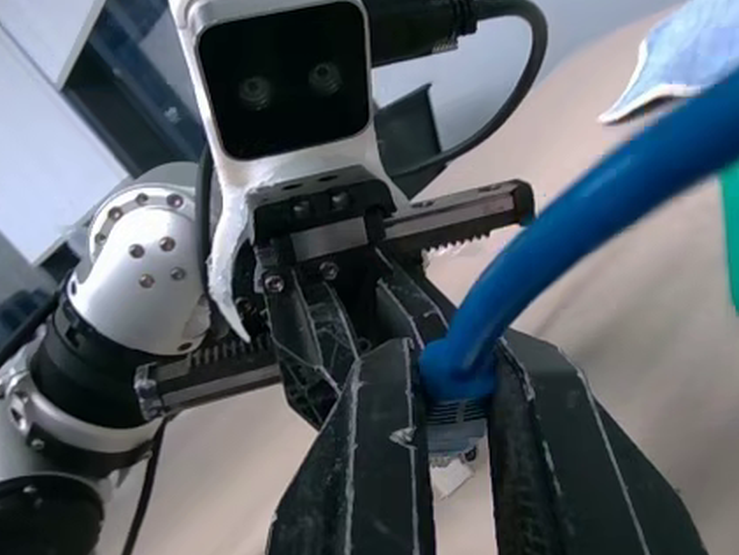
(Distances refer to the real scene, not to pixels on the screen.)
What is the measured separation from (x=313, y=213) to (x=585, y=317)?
206mm

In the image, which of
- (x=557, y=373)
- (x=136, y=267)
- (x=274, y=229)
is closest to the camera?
(x=557, y=373)

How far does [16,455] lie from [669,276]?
11.63 inches

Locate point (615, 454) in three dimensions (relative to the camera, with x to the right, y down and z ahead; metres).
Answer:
(0.024, 0.017, 0.067)

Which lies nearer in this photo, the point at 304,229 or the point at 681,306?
the point at 304,229

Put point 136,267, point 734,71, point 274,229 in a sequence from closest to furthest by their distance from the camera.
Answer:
point 734,71, point 274,229, point 136,267

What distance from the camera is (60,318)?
0.275m

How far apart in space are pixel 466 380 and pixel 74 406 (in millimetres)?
243

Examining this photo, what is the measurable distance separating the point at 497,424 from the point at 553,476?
16 millimetres

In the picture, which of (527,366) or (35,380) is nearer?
(527,366)

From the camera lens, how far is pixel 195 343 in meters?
0.281

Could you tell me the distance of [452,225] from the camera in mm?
187

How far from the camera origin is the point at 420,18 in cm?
18.7

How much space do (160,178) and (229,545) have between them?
228 mm

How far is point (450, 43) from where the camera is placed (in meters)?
0.197

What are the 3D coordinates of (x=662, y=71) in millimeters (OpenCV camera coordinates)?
(229, -161, 535)

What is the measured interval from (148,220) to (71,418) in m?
0.093

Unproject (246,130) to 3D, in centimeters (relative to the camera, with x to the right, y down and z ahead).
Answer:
(-3.2, -3.8, 18.0)

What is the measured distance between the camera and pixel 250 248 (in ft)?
0.614

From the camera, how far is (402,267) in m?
0.177

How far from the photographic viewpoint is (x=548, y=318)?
1.177 ft

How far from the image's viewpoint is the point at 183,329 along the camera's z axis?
0.272 meters

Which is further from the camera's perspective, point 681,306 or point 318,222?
point 681,306
